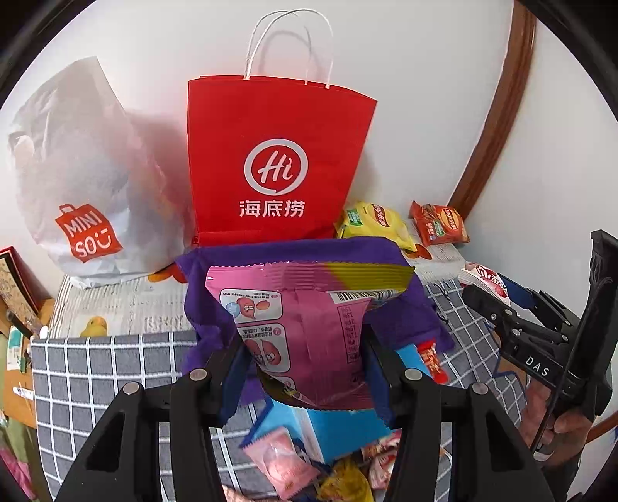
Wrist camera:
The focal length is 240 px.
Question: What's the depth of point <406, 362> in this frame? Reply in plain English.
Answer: About 236mm.

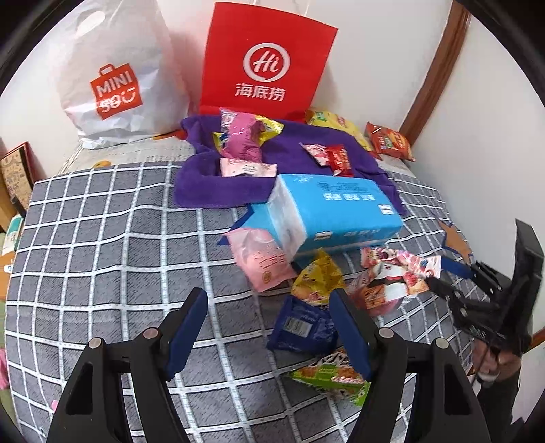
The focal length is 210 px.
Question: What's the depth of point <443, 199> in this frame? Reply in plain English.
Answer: About 506mm.

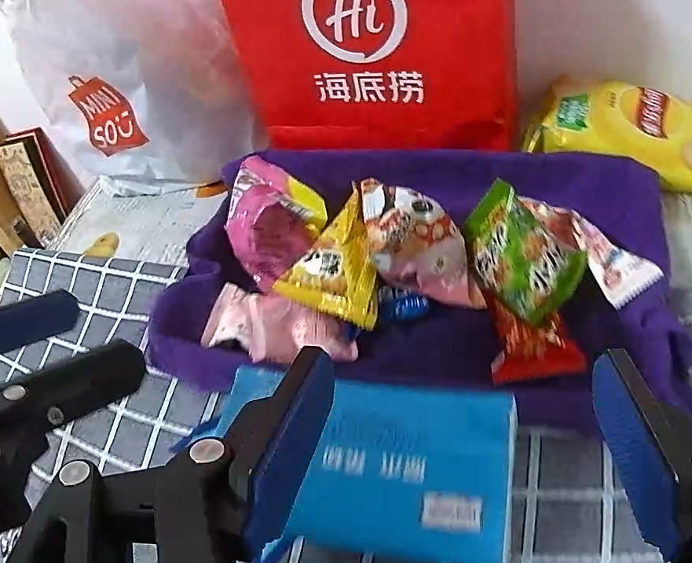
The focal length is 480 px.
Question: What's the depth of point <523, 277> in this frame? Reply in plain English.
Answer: About 263mm.

